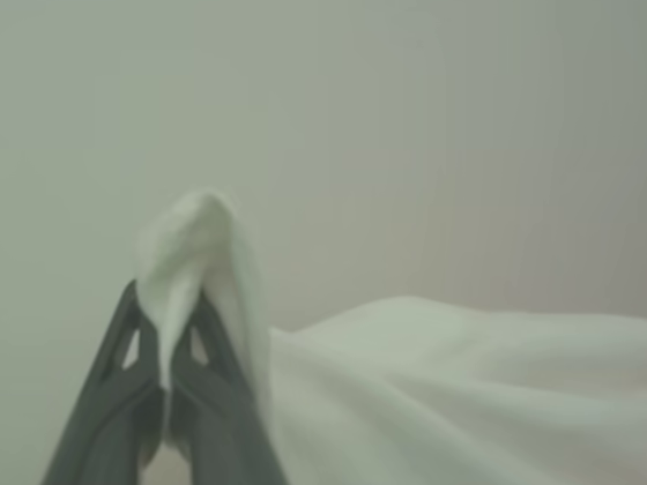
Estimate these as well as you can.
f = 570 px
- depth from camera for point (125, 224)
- 215 mm
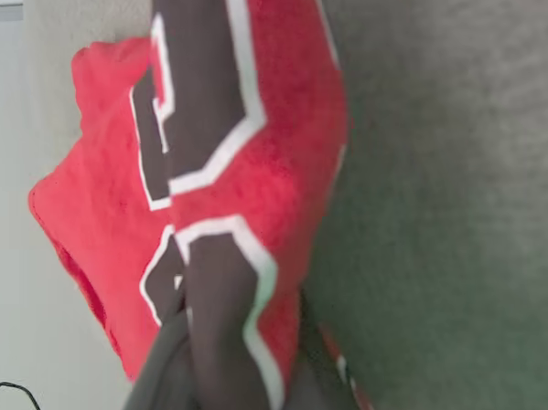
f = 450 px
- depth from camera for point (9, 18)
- 861 mm
